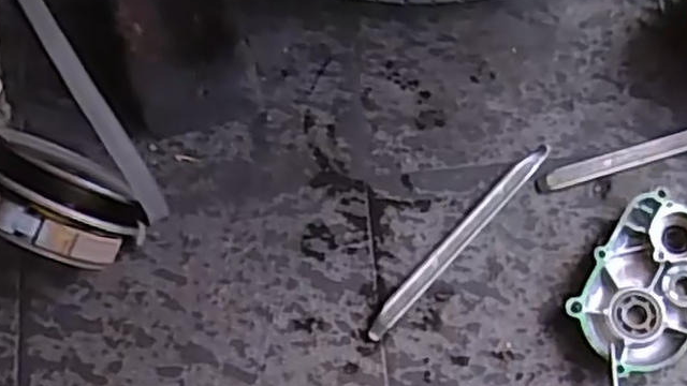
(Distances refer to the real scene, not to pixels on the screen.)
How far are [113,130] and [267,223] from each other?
16.9 centimetres

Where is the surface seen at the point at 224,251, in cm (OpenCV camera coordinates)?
(-9.8, 5.2, 65.8)

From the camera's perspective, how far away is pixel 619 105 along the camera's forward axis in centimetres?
68.2

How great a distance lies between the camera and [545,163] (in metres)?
0.664

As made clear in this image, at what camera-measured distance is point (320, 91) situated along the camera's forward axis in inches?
27.92

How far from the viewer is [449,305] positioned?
623mm

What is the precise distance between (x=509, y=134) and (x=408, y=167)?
0.096 m

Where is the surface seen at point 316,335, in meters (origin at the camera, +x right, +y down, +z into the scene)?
(-0.021, 0.119, 0.624)

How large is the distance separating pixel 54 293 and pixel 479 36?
0.436m

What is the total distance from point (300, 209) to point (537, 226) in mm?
206

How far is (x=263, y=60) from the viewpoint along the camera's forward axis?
2.366 feet

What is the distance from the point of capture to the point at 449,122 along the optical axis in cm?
68.8

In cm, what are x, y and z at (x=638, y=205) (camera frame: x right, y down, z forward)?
(25.3, 1.0, 62.7)

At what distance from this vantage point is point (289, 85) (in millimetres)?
714

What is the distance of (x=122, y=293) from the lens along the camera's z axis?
0.649 meters

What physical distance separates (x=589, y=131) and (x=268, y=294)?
320mm

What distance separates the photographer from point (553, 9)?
72.4cm

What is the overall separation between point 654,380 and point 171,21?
513mm
